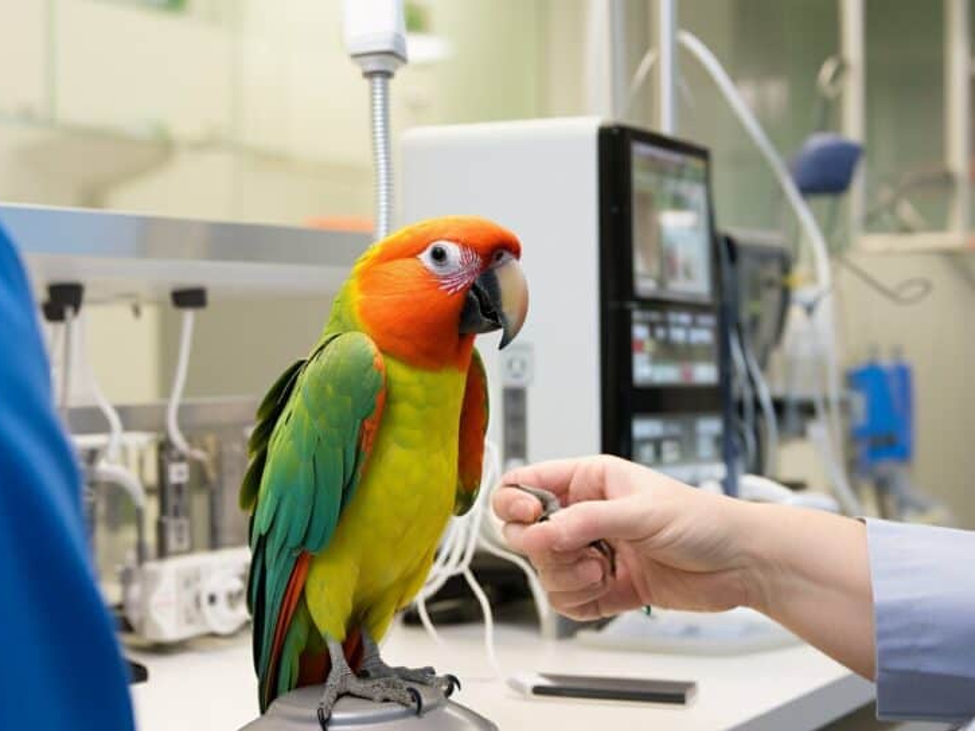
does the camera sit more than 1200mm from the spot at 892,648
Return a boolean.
false
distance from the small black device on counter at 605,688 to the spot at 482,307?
230mm
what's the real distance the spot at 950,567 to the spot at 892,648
46mm
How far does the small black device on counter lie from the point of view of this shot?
1044mm
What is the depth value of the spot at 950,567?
919mm
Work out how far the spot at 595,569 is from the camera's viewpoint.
1004mm
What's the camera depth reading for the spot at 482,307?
934mm
